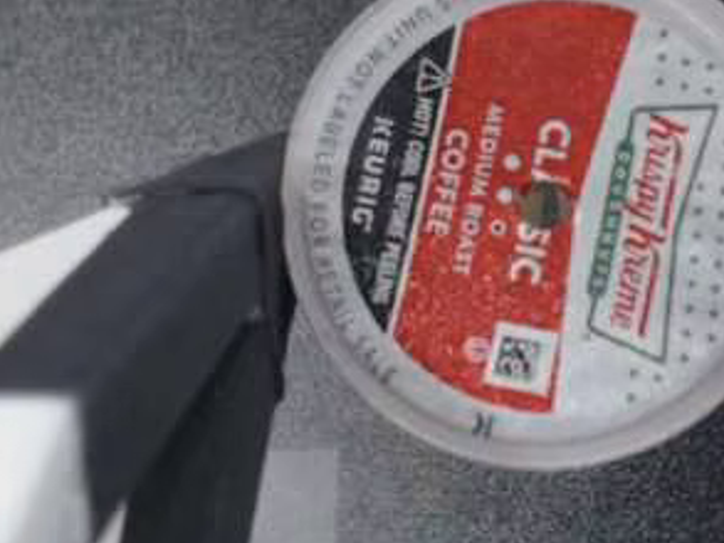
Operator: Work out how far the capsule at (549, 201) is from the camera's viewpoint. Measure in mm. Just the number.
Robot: 111
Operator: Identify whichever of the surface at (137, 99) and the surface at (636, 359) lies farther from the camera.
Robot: surface at (137, 99)
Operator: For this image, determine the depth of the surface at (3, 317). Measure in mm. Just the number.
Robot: 82
